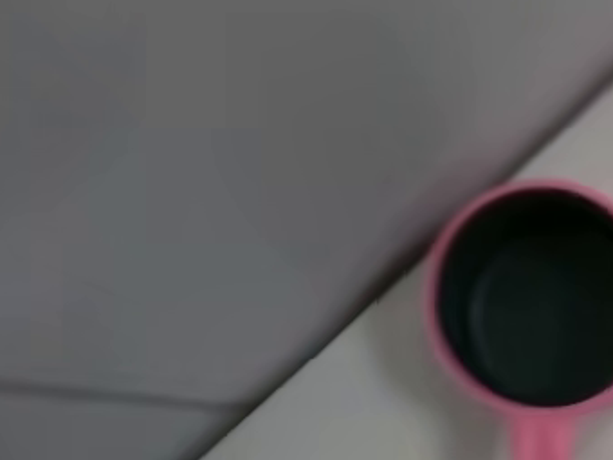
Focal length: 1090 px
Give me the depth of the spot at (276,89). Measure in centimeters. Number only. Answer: 30.3
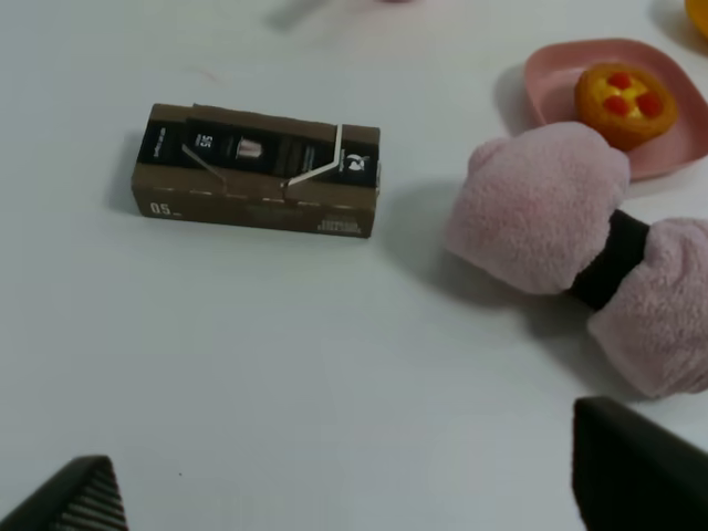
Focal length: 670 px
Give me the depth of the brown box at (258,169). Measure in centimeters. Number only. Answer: 42.4
